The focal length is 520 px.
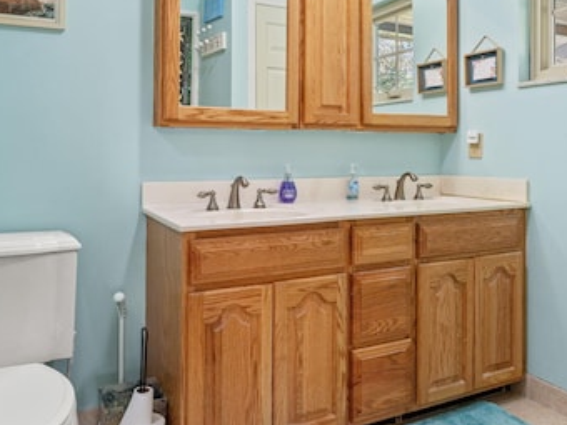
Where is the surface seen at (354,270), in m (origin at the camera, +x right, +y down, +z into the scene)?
(0.28, 0.22, 2.04)

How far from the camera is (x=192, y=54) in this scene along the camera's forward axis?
2130 mm

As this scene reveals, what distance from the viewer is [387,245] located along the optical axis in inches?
82.6

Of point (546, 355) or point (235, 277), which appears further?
point (546, 355)

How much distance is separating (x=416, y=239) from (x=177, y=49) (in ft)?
4.16

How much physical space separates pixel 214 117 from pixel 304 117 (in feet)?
1.42

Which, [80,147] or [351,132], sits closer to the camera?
[80,147]

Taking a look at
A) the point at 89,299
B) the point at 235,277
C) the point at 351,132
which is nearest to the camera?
the point at 235,277

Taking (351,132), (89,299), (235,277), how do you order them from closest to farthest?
1. (235,277)
2. (89,299)
3. (351,132)

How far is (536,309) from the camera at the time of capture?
2471mm

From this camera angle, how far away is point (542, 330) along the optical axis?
2446 mm

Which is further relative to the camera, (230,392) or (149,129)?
(149,129)

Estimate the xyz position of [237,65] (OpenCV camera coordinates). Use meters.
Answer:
(-0.20, -0.65, 2.22)

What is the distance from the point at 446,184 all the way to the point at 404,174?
0.30m

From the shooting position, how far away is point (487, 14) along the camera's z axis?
2563mm

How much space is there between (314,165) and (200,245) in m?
0.98

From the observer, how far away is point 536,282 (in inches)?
96.9

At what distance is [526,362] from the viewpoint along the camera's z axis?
2.52 meters

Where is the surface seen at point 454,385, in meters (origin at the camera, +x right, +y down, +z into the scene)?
(0.74, 0.74, 2.30)

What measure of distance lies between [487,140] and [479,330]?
37.6 inches

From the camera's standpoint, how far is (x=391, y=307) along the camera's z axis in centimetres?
212

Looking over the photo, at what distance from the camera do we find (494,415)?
232cm

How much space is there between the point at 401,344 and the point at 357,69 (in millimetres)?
1279
